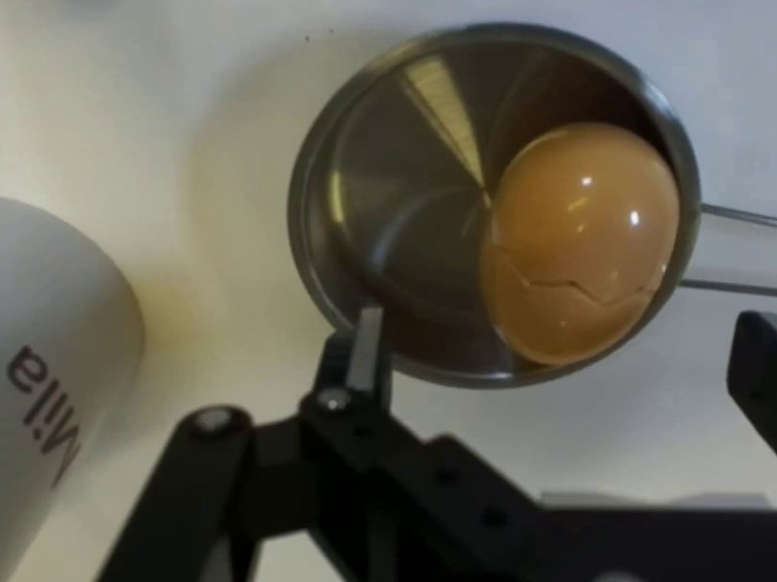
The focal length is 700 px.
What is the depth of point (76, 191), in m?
0.196
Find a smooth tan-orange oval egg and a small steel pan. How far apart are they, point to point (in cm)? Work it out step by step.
Smooth tan-orange oval egg: at (583, 224), depth ~ 15.1 cm
Small steel pan: at (422, 129), depth ~ 17.4 cm
Difference in the image plane ~ 4.3 cm
Depth difference = 17.4 - 15.1 = 2.3 cm
Total distance = sqrt(difference in the image plane**2 + depth difference**2) = sqrt(4.3**2 + 2.3**2) = 4.9 cm
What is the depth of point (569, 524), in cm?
8.5
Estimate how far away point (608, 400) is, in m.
0.221
